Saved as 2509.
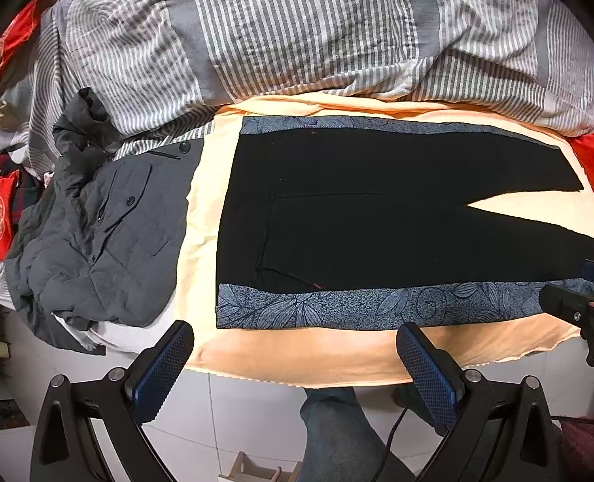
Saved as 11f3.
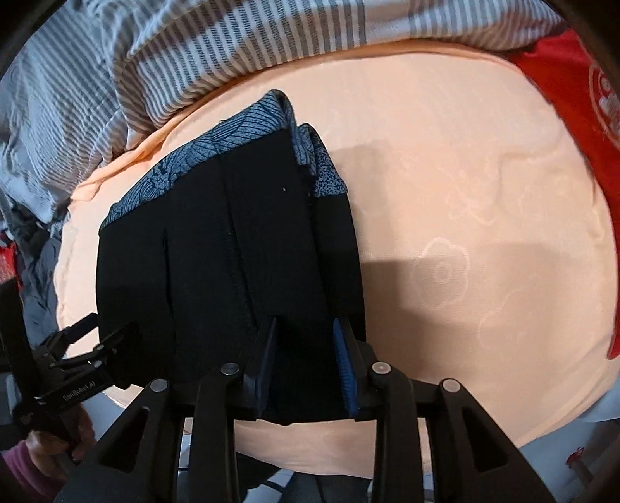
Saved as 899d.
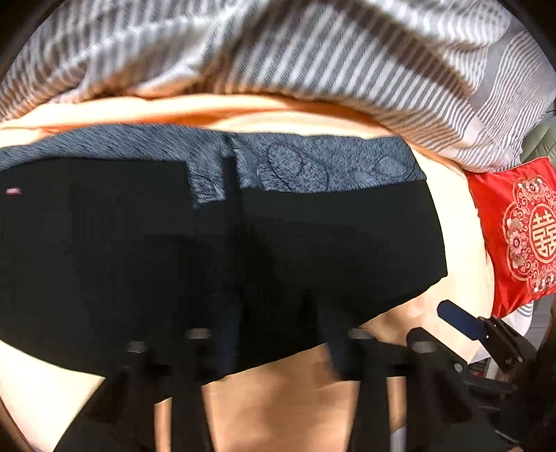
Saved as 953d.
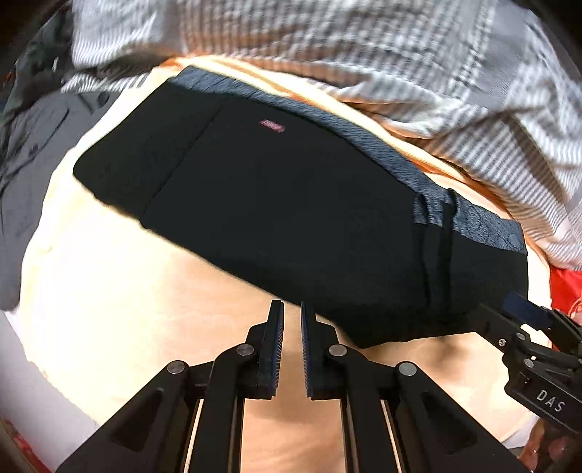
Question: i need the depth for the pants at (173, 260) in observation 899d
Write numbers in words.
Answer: Thirteen centimetres

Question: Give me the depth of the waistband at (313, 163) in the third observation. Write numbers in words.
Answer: Fifteen centimetres

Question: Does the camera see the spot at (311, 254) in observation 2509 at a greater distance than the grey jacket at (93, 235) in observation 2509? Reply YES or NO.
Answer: NO

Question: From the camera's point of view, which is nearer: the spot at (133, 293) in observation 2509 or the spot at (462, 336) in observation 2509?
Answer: The spot at (462, 336) in observation 2509

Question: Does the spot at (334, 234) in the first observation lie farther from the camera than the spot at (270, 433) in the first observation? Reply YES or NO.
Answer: NO

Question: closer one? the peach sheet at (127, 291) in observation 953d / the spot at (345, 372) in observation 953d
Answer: The spot at (345, 372) in observation 953d

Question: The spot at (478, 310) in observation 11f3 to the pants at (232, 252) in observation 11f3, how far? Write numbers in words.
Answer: Eighteen centimetres

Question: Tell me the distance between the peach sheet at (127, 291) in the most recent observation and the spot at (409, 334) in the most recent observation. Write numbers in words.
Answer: Twenty-seven centimetres

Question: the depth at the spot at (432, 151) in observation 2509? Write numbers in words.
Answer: Thirty-eight centimetres

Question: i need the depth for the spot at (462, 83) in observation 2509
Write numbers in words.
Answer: Thirty-four centimetres

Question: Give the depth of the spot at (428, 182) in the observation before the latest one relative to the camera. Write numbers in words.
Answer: Twenty-eight centimetres

